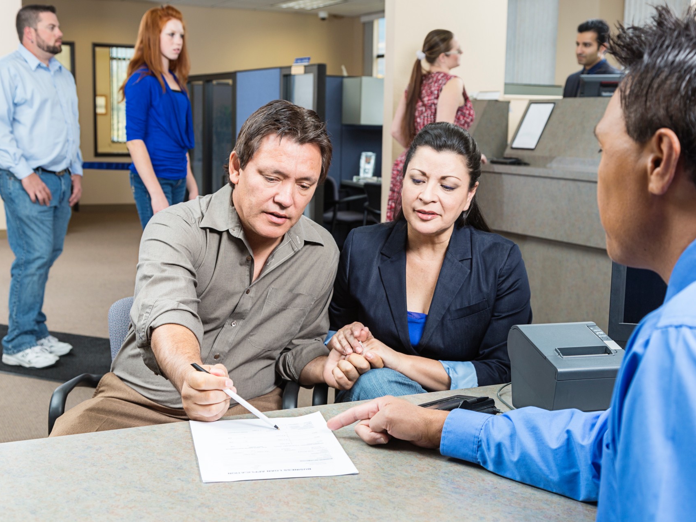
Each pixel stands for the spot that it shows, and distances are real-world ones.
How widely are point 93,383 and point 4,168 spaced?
6.15 feet

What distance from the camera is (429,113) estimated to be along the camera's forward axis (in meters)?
4.00

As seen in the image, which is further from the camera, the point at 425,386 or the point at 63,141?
the point at 63,141

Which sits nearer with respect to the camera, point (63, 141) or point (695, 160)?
point (695, 160)

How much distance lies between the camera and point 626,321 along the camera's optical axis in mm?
1541

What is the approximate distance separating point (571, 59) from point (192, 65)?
17.7ft

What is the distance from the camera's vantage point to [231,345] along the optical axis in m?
1.64

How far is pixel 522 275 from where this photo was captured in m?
1.79

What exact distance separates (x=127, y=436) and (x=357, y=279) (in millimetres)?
852

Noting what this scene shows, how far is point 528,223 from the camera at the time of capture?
3.74 metres

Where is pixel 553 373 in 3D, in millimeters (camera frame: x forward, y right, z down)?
(1205, 363, 199)

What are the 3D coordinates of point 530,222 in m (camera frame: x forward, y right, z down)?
(3.73, 1.00, -0.21)

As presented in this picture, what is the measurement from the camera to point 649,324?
1.89 feet

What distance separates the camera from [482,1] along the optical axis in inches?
190

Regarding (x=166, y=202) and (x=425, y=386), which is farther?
(x=166, y=202)

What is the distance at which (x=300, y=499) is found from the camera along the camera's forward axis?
95 centimetres

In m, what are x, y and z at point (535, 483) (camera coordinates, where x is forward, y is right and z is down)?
(1.00, 0.28, 0.33)

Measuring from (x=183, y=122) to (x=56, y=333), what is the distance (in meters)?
1.61

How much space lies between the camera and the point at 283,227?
5.33ft

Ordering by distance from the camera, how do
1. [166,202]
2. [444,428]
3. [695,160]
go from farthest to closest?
[166,202] → [444,428] → [695,160]

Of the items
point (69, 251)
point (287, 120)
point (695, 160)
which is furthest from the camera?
point (69, 251)

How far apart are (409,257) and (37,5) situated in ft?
8.45

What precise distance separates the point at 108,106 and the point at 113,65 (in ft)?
1.92
